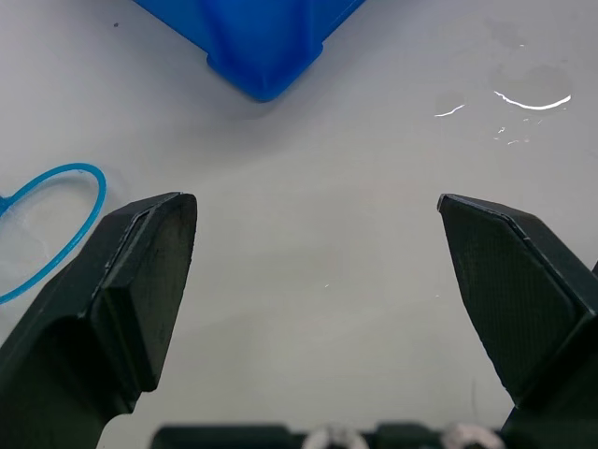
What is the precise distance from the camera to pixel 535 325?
63mm

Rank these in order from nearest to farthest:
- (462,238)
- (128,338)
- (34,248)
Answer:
(128,338)
(462,238)
(34,248)

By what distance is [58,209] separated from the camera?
178mm

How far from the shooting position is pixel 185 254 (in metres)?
0.088

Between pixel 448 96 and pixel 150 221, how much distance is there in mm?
167

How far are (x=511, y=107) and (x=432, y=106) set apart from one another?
38 mm

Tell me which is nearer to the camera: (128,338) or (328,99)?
(128,338)

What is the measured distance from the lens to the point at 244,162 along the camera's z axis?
0.178m

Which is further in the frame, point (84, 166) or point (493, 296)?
point (84, 166)

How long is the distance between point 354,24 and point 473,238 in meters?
0.176

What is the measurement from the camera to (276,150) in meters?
0.180

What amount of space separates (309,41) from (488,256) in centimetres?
14.5

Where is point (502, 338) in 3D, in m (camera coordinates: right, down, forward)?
(0.040, 0.023, 0.072)

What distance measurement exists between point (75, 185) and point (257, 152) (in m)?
0.093

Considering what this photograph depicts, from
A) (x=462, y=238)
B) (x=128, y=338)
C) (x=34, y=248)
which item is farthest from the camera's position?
(x=34, y=248)

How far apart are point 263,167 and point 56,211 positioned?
0.341ft

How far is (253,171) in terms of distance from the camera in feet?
0.572

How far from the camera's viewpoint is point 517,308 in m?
0.067

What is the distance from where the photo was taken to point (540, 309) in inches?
2.44

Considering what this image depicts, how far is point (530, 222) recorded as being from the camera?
0.071 meters

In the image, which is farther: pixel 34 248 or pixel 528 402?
pixel 34 248

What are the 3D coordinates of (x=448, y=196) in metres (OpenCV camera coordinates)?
(0.039, -0.007, 0.094)

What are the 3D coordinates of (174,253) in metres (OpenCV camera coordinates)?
(-0.027, 0.007, 0.079)
